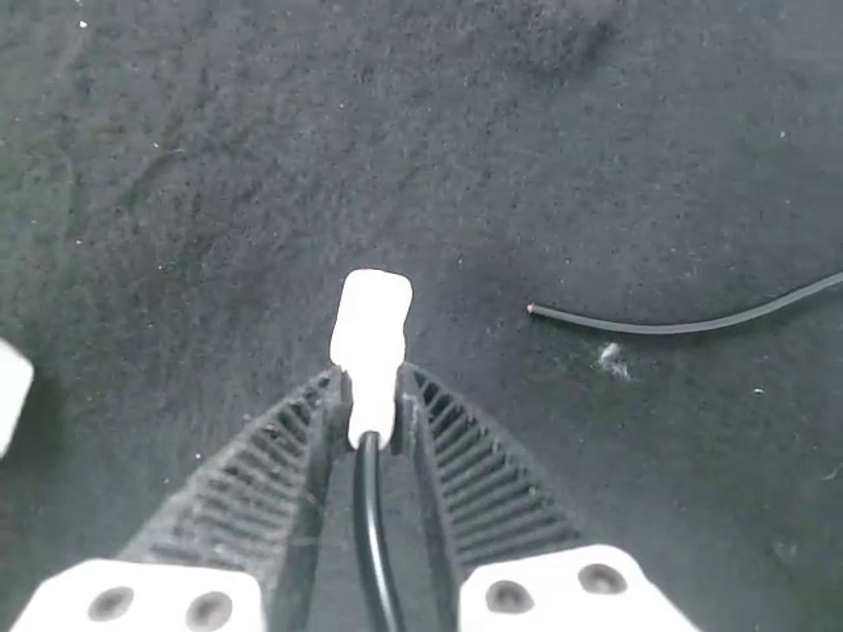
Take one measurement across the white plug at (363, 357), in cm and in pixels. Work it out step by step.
Real size ≈ 1.7 cm
Edge pixels: (330, 353), (400, 363)
Apparent size = √((400 - 330)² + (363 - 353)²) = 71 px
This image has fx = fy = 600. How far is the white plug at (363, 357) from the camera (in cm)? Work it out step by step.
Depth = focal length × real size / apparent size = 600 × 1.7 / 71 = 14.4 cm
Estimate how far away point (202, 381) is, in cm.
17.9
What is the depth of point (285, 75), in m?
0.186
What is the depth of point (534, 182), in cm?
18.4
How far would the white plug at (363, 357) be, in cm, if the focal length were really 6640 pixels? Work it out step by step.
Depth = focal length × real size / apparent size = 6640 × 1.7 / 71 = 159.0 cm
